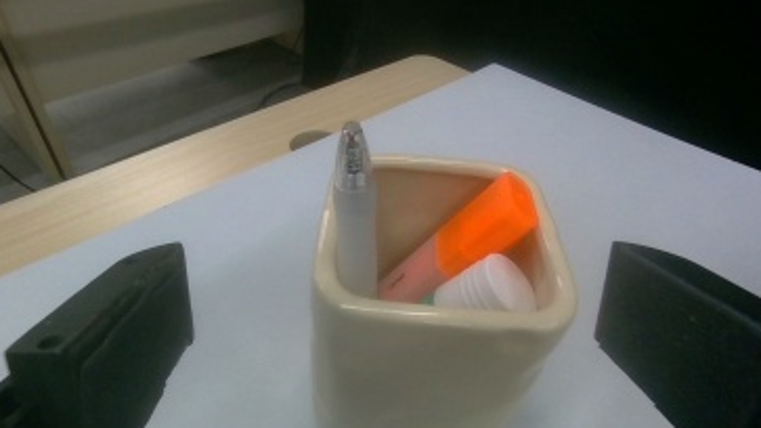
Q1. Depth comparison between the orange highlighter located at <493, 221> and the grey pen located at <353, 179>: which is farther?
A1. The orange highlighter, by depth.

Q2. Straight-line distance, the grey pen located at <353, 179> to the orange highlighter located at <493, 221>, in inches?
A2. Around 2.8 in.

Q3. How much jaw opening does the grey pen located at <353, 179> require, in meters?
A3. Probably around 0.011 m.

